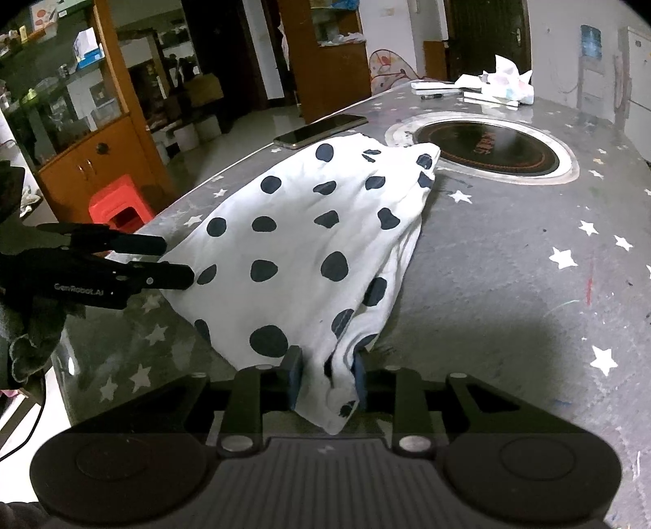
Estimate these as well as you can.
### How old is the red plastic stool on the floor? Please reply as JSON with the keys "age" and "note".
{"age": null, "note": "The stool's age can't be told from the photo."}

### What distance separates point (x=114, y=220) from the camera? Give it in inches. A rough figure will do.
53 inches

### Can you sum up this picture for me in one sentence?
A robot gripper's jaws are at a piece of white cloth with dark spots, lying on a grey table with white stars in a room with wooden cabinets.

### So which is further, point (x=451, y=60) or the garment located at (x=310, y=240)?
Point (x=451, y=60)

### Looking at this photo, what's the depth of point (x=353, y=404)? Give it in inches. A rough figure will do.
5 inches

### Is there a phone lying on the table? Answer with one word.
Yes

